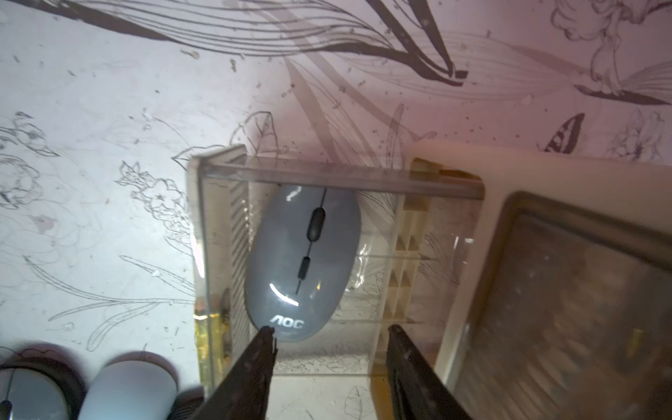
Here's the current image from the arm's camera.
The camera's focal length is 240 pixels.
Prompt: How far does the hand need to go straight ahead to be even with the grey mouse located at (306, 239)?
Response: ~48 millimeters

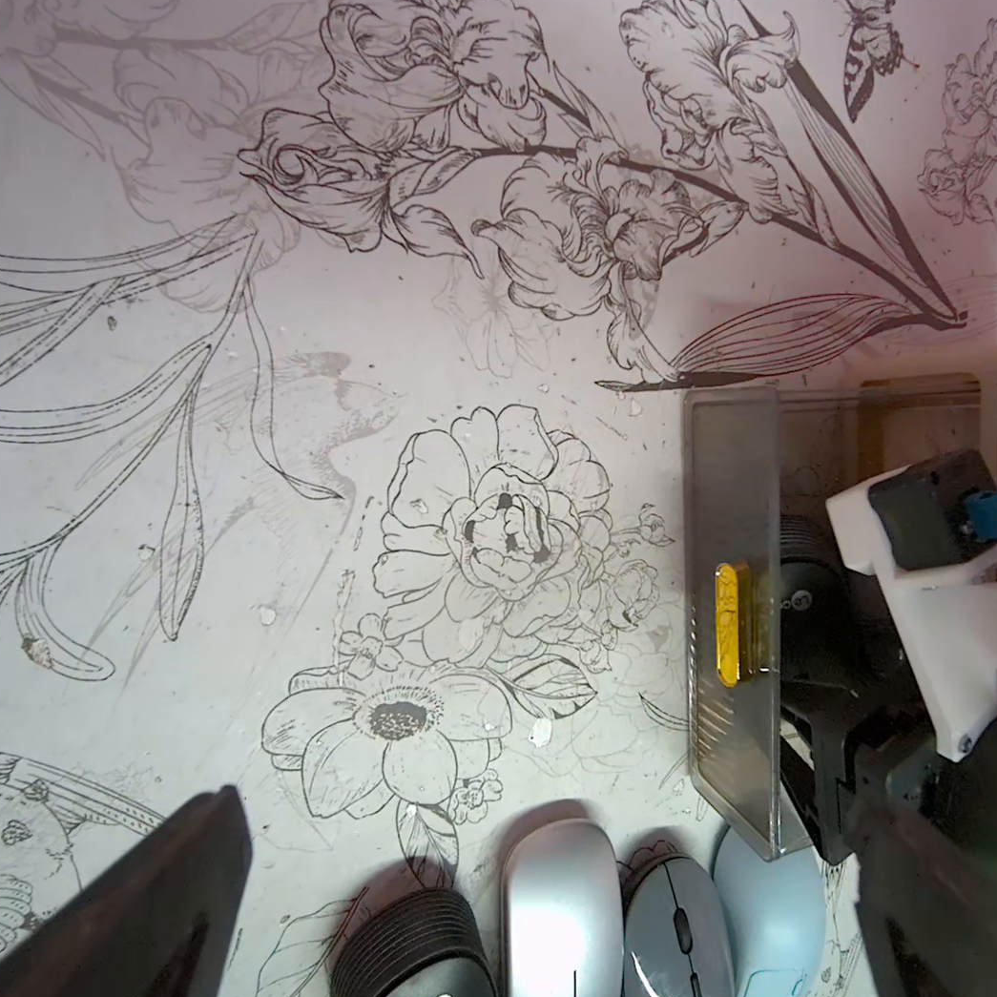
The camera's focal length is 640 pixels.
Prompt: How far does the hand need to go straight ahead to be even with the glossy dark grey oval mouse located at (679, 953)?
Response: ~110 millimeters

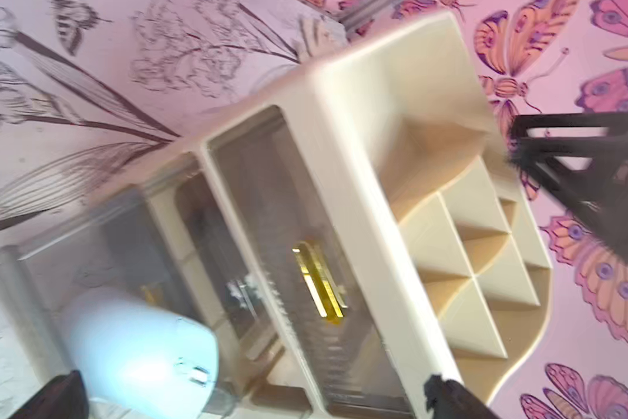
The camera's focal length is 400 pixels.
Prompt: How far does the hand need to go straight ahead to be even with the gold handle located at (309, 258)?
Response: ~118 millimeters

